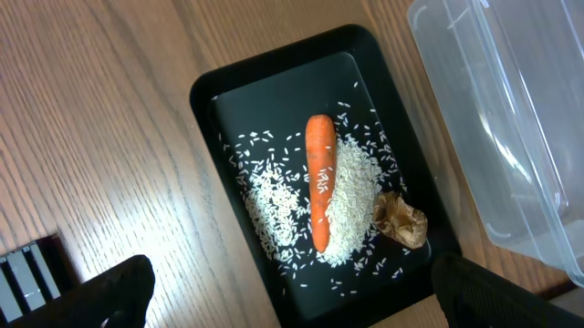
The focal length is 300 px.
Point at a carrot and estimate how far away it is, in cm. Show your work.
Location: (321, 136)
Edge pixels: (320, 115), (320, 251)
Apparent size = 251 - 115 = 136 px
Physical size ≈ 13.8 cm
Depth = focal length · physical size / apparent size = 300 · 13.8 / 136 = 30.4 cm
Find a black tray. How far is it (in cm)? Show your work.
Location: (260, 95)
Edge pixels: (238, 219), (419, 145)
Apparent size = √((419 - 238)² + (219 - 145)²) = 196 px
Physical size ≈ 19.7 cm
Depth = focal length · physical size / apparent size = 300 · 19.7 / 196 = 30.2 cm
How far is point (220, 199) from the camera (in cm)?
30.1
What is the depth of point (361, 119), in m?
0.32
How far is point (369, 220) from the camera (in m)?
0.31
